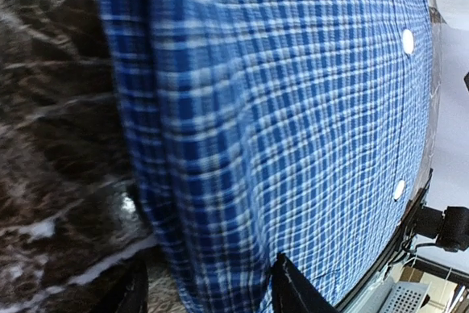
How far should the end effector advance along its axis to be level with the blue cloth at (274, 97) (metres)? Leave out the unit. 0.015
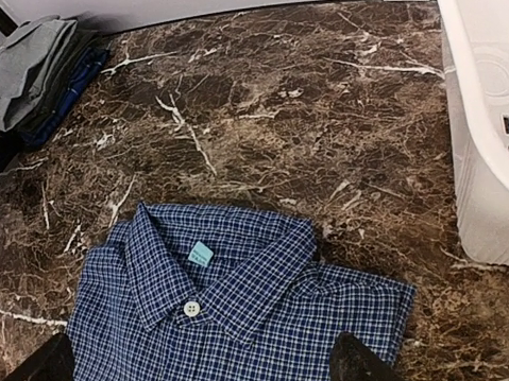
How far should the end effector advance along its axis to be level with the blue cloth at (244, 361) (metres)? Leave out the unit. 0.091
